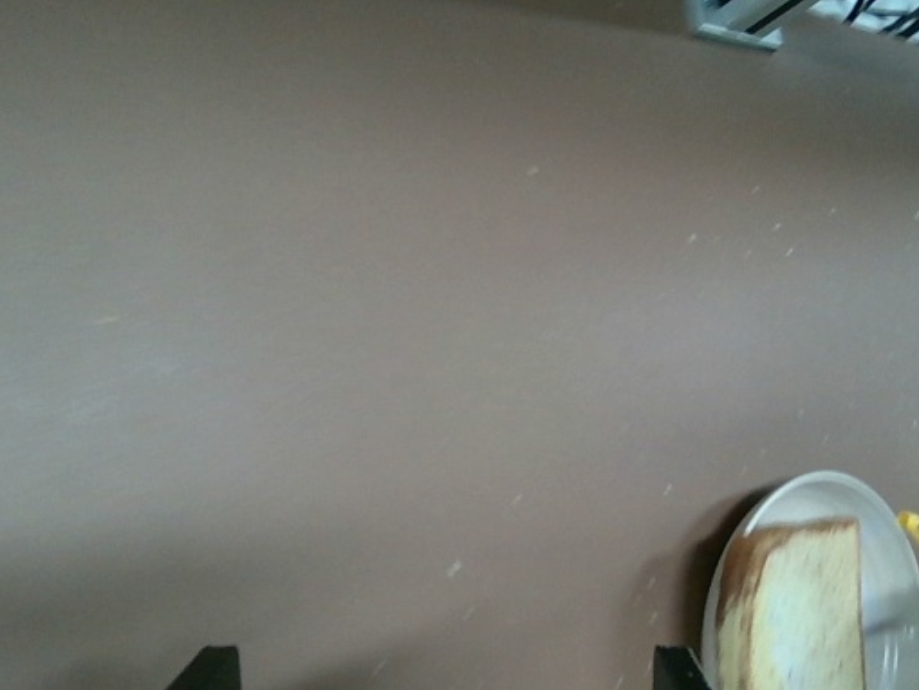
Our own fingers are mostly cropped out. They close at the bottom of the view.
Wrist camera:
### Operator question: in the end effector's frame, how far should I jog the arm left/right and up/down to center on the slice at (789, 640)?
right 16.6 cm and down 8.4 cm

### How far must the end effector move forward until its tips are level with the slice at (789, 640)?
approximately 19.5 cm

